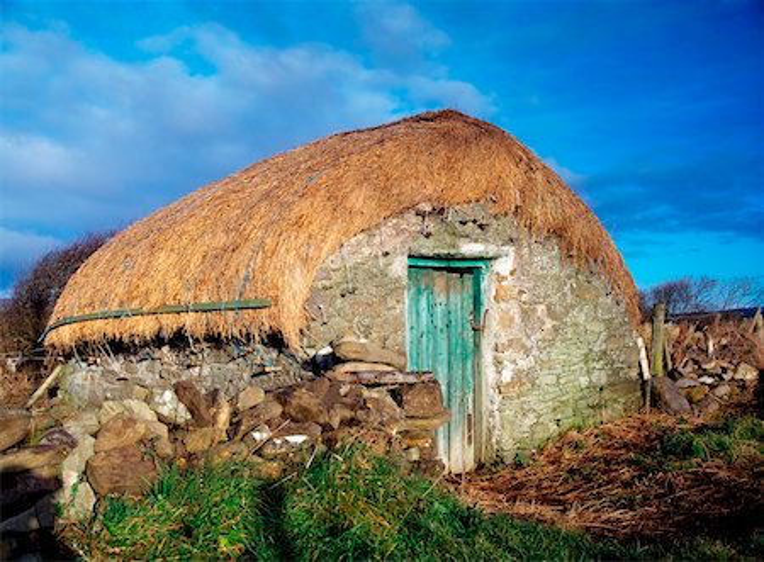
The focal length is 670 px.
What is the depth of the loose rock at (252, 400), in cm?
516.8
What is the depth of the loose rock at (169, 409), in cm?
502.7
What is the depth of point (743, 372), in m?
9.133
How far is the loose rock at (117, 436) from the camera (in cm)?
450.8
